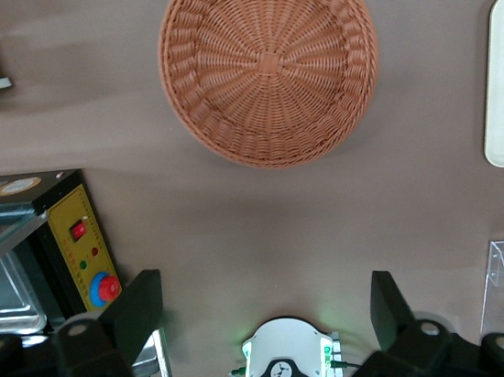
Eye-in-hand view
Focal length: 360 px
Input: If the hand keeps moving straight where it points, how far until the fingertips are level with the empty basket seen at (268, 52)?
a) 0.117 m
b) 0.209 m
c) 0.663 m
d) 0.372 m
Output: d) 0.372 m
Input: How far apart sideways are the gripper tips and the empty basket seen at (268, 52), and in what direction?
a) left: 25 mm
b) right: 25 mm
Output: a) left: 25 mm
